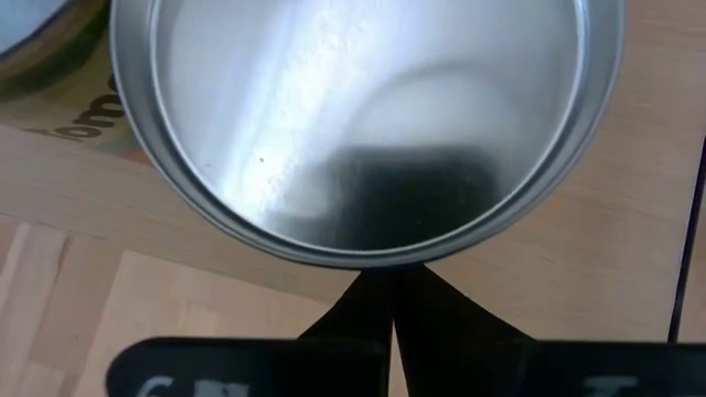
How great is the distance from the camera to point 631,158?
14.1 cm

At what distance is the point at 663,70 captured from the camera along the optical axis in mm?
144

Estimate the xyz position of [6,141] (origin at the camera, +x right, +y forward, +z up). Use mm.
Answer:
(-151, 153, 26)

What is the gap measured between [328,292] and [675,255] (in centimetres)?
13.7

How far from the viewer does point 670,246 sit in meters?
0.138

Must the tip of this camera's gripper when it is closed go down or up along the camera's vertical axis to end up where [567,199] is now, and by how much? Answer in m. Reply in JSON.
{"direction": "up", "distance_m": 0.020}

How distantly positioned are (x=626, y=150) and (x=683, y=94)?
0.033 metres

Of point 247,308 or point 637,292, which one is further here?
point 247,308

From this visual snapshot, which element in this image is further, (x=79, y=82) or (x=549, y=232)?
(x=549, y=232)

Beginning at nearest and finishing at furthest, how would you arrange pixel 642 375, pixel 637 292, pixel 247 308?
pixel 642 375, pixel 637 292, pixel 247 308

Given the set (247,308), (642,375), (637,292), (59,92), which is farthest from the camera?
(247,308)

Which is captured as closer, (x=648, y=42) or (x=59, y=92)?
(x=59, y=92)

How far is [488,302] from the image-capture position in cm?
14.0

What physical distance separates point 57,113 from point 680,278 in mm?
201

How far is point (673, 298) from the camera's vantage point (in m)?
0.136

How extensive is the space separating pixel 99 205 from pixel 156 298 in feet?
0.558

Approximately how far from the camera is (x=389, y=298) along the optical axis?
0.250 feet

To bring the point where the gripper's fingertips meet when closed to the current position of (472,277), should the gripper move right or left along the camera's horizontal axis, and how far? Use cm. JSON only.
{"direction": "right", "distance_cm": 3.6}

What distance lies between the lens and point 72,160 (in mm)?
151

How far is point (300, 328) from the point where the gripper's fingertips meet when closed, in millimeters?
200

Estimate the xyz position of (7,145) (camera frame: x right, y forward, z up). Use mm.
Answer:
(-151, 153, 25)

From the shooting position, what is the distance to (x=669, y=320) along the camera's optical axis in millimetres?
136

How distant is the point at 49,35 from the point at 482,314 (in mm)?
85

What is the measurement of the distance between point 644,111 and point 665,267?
0.062m

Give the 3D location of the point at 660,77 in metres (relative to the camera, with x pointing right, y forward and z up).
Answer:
(0.123, 0.143, 0.051)

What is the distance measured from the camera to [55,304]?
29.2 centimetres

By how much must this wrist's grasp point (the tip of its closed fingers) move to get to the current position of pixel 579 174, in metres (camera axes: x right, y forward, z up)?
(0.079, 0.032, 0.030)
